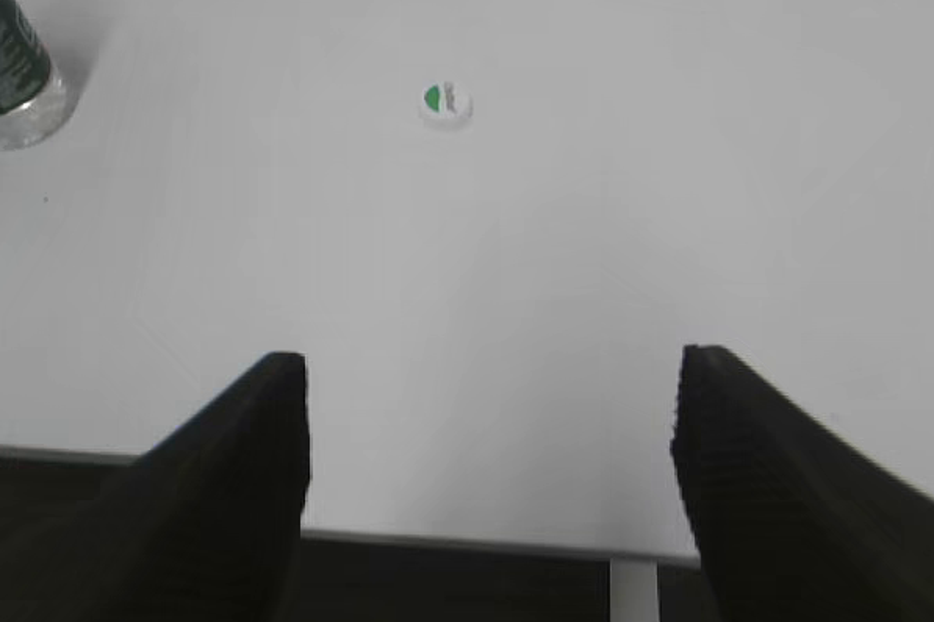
The arm's lateral step to align the jaws with the bottle located at column 36, row 107 is 0.24 m to the left.
Projected onto the approach axis, the distance from the fingertips to the bottle located at column 36, row 107 comes to 0.32 m.
